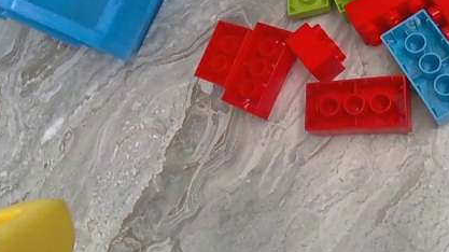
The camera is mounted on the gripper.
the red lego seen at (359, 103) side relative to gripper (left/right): right
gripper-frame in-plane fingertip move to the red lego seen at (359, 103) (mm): right by 50, down by 64
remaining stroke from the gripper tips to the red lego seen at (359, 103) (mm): 160
